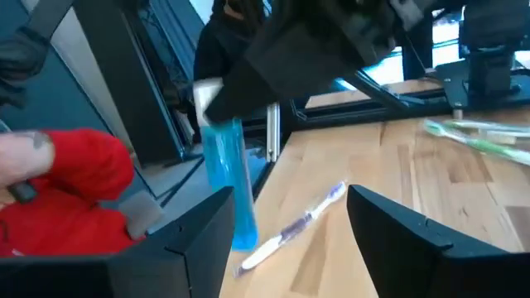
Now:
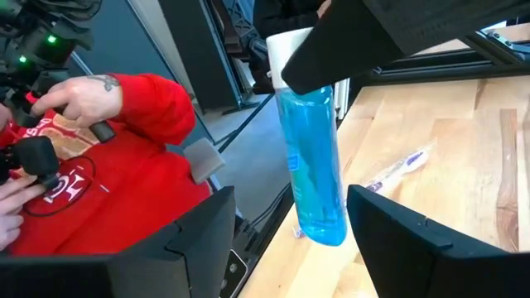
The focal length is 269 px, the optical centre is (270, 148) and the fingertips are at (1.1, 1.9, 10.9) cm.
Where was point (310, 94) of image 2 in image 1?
[225, 128]
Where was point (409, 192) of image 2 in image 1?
[334, 220]
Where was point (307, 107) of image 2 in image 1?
[223, 137]
